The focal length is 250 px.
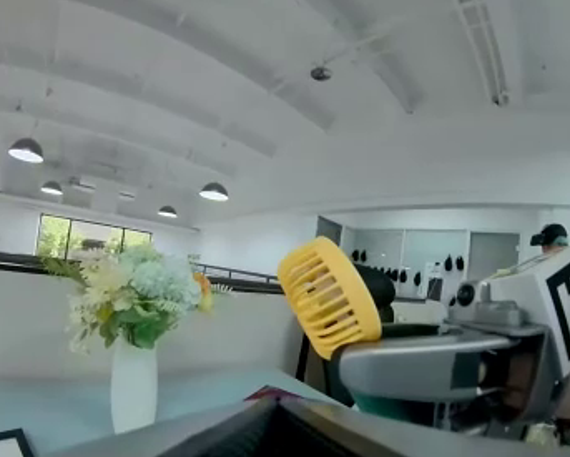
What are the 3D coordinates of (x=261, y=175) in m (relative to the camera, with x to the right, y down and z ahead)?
(-0.479, -1.124, 5.273)

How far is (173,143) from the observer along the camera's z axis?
4.77 metres

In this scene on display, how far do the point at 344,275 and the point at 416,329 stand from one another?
109mm

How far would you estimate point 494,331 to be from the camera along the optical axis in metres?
0.11

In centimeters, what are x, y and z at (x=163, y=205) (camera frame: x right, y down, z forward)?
(-296.9, -64.4, 585.0)

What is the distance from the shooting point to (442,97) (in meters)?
2.98

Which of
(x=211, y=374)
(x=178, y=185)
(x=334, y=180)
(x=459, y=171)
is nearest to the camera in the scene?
(x=211, y=374)

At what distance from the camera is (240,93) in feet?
12.16

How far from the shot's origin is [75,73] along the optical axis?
2.85 metres

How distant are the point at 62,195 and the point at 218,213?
3.86 m

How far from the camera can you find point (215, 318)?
0.67m

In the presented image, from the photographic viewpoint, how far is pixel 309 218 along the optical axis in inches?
182.18

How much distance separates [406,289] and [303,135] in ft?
11.70

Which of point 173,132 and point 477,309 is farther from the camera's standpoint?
point 173,132

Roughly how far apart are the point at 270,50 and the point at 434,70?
6.585ft

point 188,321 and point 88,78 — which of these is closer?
point 188,321

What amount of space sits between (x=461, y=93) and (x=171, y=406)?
4103 mm

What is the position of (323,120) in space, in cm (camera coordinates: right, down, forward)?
(64.4, -183.5, 417.3)

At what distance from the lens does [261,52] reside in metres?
3.02

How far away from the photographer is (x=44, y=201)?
4458 millimetres

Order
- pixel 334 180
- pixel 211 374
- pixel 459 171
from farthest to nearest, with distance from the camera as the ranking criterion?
pixel 334 180
pixel 459 171
pixel 211 374

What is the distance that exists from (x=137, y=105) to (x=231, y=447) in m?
4.94

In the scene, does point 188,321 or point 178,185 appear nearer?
point 188,321
